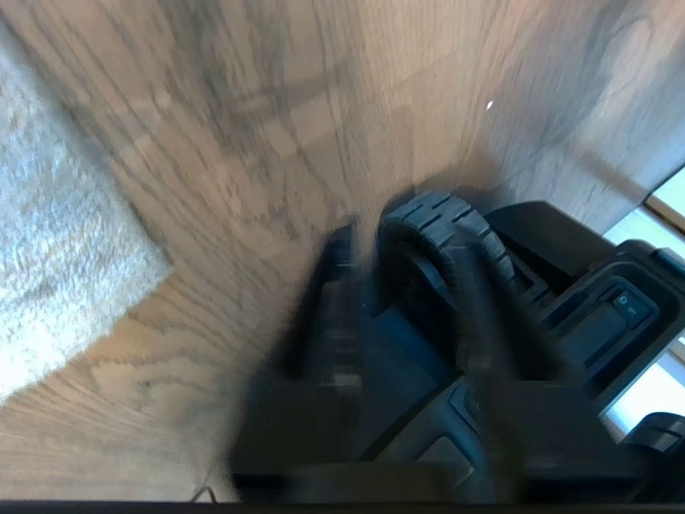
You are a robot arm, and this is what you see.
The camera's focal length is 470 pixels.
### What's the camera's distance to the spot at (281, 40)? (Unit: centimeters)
About 26.9 centimeters

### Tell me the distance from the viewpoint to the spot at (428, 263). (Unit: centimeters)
About 39.6 centimeters

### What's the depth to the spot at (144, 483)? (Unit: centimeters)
About 57.2 centimeters

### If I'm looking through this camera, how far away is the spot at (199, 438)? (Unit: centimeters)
About 58.3 centimeters

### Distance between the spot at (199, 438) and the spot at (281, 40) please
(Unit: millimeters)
About 495 millimeters

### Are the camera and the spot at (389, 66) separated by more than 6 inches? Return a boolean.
True

